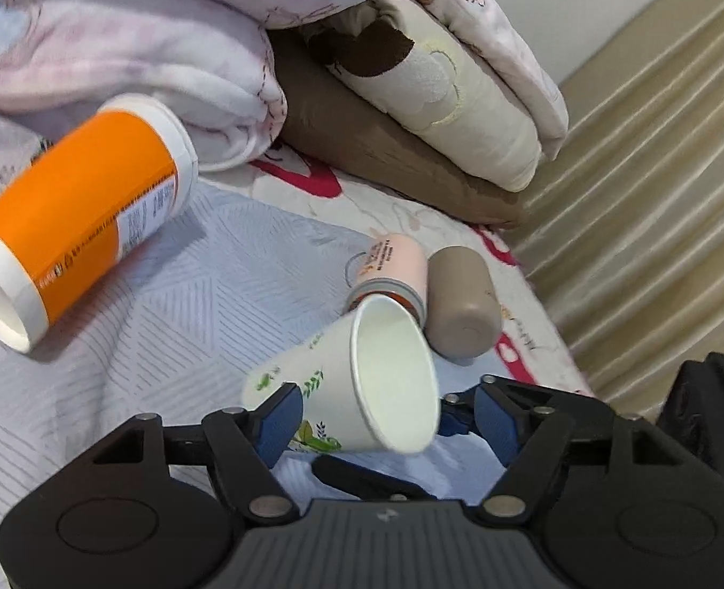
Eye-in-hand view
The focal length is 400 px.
> How far away from the viewer does the grey striped bedsheet at (x=177, y=315) sit? Answer in a sentence.
The camera sees the grey striped bedsheet at (x=177, y=315) at a depth of 0.213 metres.
> Let me check the distance from point (x=460, y=229) to point (x=415, y=284). Answer in a sentence.
The 3D distance between point (x=460, y=229) and point (x=415, y=284) comes to 0.464 metres.
